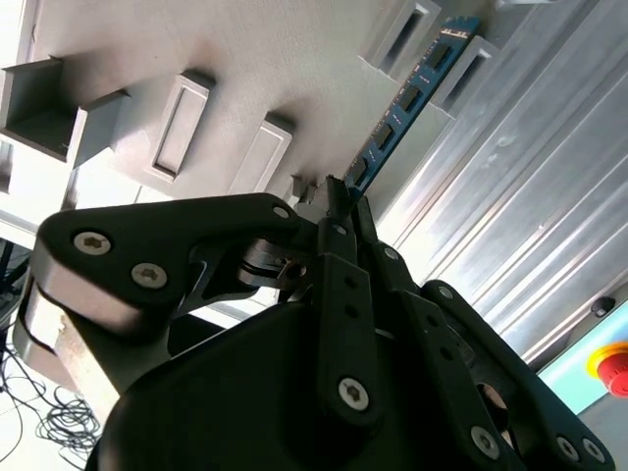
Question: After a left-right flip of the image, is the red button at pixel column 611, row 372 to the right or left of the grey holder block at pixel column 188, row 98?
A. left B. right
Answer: A

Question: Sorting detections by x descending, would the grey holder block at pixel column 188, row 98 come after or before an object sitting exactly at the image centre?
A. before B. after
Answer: B

